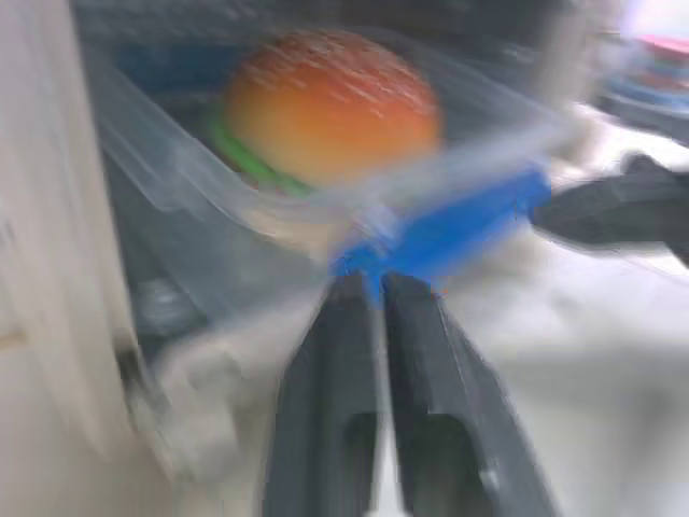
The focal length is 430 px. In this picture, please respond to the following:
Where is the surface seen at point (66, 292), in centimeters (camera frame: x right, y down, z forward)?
(-7.1, 0.8, 10.7)

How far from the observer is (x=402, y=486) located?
7.1cm

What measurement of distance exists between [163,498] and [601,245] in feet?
0.677

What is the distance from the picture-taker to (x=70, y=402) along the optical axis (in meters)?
0.139

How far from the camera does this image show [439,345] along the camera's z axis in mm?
68

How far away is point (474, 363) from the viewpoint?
67 millimetres

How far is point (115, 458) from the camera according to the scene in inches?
5.32

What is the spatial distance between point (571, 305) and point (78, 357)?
0.782 feet

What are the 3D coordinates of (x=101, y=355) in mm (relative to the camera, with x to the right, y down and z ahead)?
(-72, 29, 125)

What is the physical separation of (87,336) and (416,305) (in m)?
0.097

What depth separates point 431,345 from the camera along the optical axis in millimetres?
67

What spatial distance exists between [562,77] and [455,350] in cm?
23.1

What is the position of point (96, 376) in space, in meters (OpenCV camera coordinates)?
(-0.076, 0.036, 0.128)

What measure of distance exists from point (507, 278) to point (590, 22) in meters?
0.145

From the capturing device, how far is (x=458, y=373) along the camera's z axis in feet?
0.208

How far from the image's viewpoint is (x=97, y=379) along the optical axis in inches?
5.08

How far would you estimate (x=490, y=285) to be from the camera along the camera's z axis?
24.7cm

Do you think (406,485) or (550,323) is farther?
(550,323)
